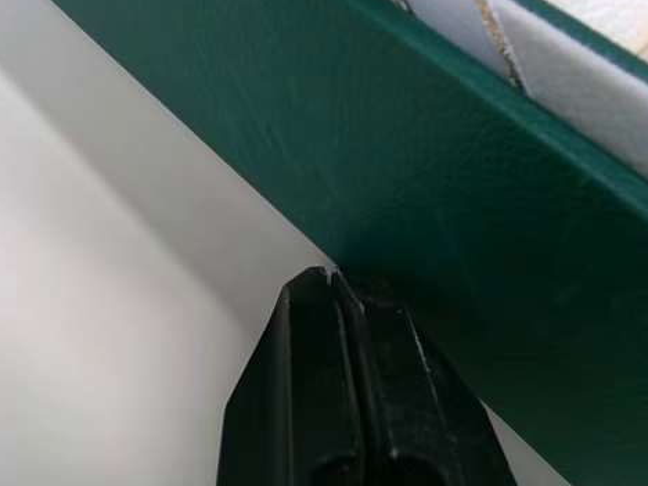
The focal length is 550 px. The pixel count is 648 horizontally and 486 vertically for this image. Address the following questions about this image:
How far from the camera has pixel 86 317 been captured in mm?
95

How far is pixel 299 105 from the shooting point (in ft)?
0.242

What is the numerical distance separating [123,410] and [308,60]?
2.52 inches

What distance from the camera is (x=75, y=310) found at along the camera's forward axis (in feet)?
0.313

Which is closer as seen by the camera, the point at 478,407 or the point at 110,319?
the point at 478,407

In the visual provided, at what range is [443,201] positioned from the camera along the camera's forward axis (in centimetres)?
6.6

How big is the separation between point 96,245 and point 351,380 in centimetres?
6.2

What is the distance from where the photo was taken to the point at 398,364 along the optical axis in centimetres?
6.3

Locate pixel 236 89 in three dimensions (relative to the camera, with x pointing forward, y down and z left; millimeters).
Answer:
(84, -24, 14)

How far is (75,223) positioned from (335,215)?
53 millimetres

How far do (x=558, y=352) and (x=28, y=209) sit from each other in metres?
0.096

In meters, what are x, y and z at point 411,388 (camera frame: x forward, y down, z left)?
(0.061, 0.016, -0.010)

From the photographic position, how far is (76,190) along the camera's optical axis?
0.106 m

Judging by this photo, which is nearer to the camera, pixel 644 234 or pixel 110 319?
pixel 644 234

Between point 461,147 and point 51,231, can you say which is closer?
point 461,147

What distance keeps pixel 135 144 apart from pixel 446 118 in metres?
0.076

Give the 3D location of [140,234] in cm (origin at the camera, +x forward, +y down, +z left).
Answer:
(10.4, -0.2, 3.6)

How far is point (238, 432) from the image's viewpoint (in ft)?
0.197

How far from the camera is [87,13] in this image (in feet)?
0.341

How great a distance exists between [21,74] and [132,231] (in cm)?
5.0

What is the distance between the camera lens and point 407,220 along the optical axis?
0.241 feet
